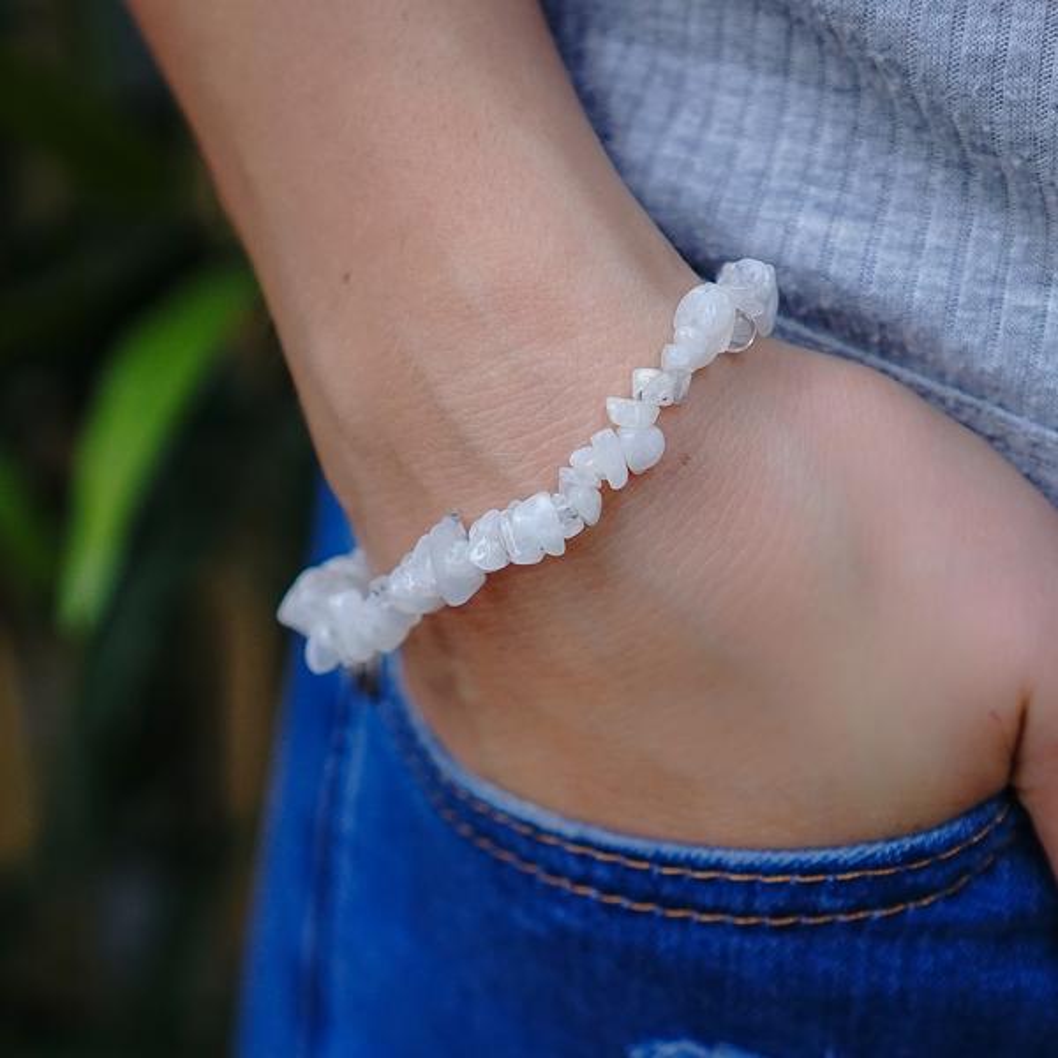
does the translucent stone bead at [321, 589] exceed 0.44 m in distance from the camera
no
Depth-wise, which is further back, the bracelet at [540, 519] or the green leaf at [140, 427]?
the green leaf
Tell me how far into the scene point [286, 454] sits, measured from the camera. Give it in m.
0.593 m
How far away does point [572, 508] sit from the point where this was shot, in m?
0.270 m
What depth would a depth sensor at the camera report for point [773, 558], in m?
0.273 m
